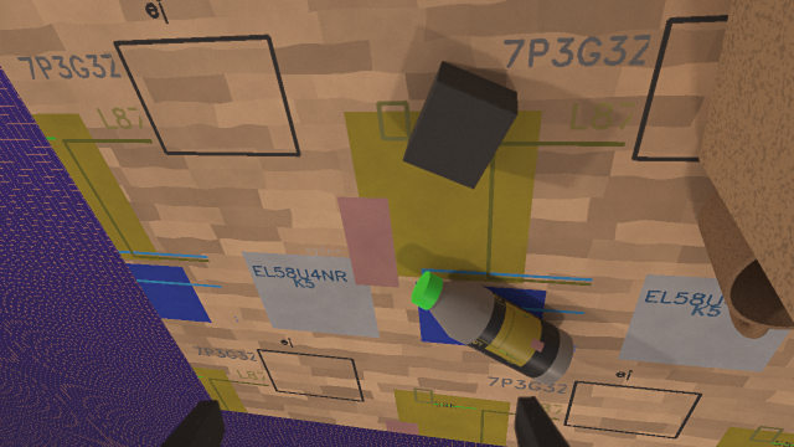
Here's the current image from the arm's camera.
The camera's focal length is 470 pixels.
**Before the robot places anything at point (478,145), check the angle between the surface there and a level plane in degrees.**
0 deg

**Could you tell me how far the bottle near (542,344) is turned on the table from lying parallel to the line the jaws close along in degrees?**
30 deg

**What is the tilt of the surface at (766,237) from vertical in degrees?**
0 deg

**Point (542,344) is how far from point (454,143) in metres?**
0.20 m

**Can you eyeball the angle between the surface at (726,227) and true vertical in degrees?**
4 deg

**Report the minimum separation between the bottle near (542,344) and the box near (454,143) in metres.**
0.10 m

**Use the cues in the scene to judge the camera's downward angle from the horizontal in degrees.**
49 deg

